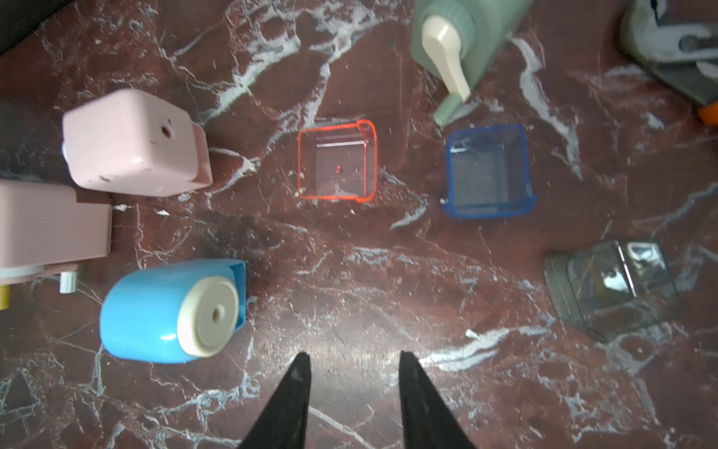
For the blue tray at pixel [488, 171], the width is 2.4 in.
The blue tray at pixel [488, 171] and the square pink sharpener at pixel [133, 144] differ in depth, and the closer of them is the square pink sharpener.
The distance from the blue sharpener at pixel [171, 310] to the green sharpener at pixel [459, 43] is 8.8 in.
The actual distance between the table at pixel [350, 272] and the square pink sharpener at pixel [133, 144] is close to 6.9 in.
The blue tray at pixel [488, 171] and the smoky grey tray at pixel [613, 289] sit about 4.7 in from each other.
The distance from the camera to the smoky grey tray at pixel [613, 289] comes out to 7.2 in.
